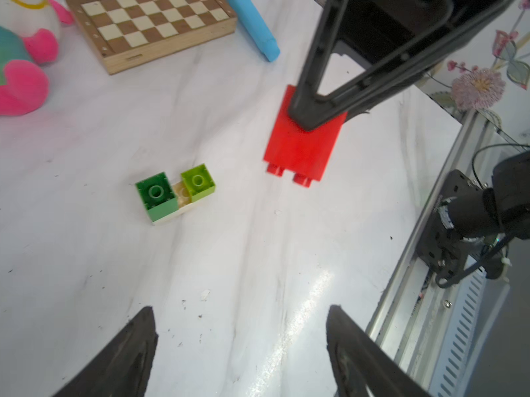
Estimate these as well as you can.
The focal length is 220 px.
- Would a 10 centimeters advance of the TCP along its approach vector fall short of the red lego brick near (299, 149)? Reply YES or NO.
- NO
- How far does the TCP still need to travel forward to reach the level of the lime green brick near (197, 179)? Roughly is fine.
- 18 centimeters
- How far do the fingertips need to slide left or right to match up with the red lego brick near (299, 149)? Roughly is fine.
- right: 3 centimeters
- How should I move, left or right, to get my gripper in line with the lime green brick near (197, 179)?
- left
